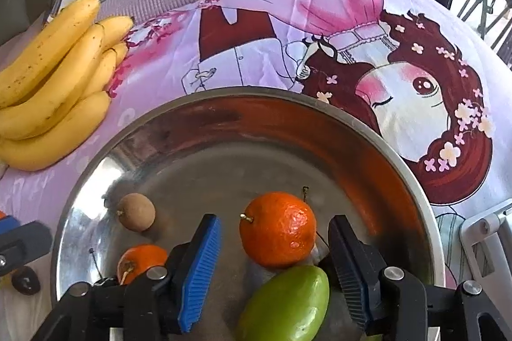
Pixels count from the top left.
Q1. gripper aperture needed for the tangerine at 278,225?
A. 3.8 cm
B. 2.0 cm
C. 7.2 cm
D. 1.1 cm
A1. A

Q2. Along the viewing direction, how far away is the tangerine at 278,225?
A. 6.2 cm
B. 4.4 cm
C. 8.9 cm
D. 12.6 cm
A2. D

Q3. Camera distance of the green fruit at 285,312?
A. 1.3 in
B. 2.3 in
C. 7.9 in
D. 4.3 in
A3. D

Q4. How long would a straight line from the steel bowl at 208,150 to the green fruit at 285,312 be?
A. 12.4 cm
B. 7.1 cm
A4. A

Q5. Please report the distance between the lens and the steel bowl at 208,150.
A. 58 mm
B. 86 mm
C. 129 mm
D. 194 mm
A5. D

